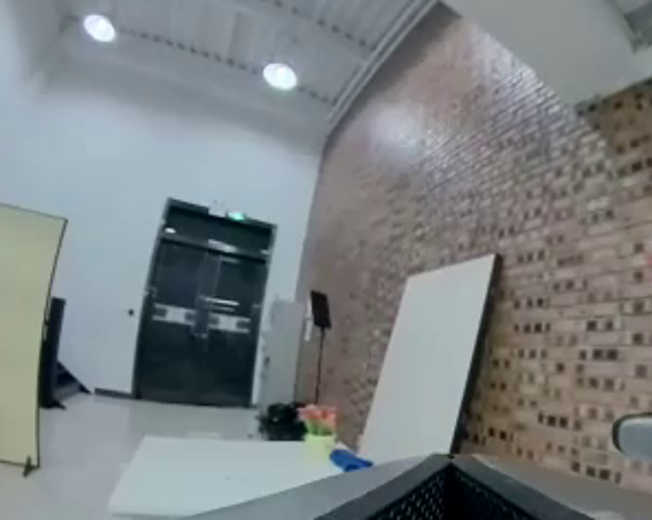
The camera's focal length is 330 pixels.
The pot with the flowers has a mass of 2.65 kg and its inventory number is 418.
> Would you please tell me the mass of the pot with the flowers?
2.65 kg
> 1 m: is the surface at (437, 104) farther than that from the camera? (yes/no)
Yes.
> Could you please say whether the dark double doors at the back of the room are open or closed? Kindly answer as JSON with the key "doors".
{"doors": "closed"}
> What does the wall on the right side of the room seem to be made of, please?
Brick
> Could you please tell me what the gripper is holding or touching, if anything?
No object can be seen held or touched by the gripper.
